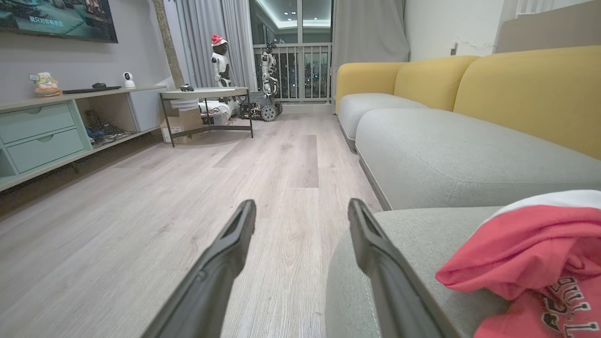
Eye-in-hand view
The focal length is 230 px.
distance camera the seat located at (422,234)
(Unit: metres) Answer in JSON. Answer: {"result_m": 0.35}
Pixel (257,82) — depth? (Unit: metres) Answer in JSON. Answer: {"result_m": 3.66}
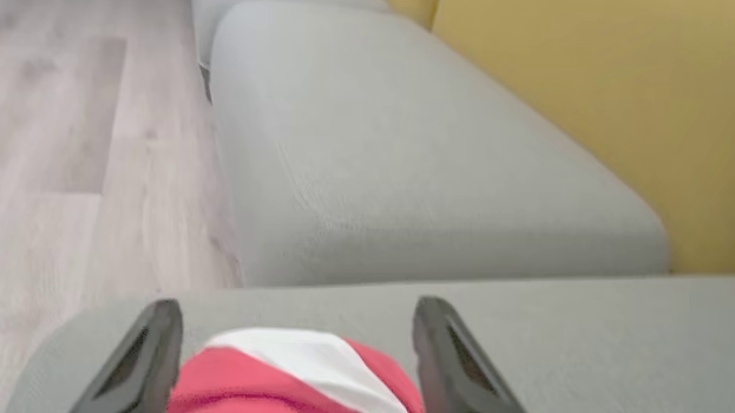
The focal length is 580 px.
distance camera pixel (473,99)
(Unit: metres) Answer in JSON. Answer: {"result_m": 1.11}
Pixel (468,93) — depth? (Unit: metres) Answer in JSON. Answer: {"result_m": 1.13}
